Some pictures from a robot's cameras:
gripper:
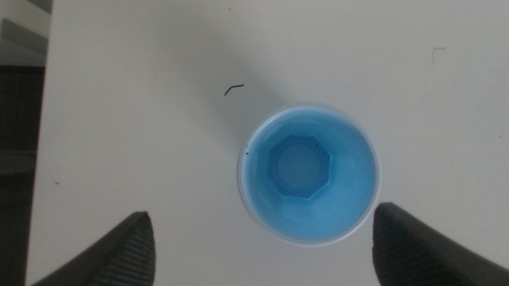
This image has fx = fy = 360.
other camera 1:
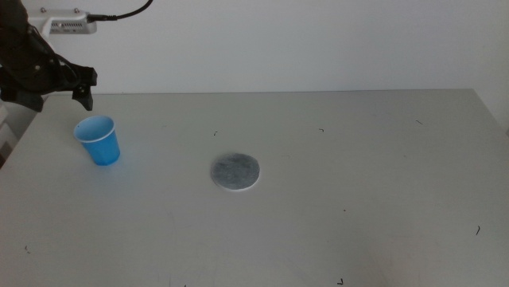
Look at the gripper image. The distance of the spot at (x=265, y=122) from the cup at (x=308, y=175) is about 8.5 cm.
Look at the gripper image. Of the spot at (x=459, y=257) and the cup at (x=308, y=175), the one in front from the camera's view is the spot at (x=459, y=257).
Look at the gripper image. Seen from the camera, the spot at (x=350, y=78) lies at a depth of 25.6 cm.
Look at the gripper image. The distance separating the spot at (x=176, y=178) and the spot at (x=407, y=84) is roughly 17.6 cm.
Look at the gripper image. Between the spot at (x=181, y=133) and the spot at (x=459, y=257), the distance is 20.8 cm.
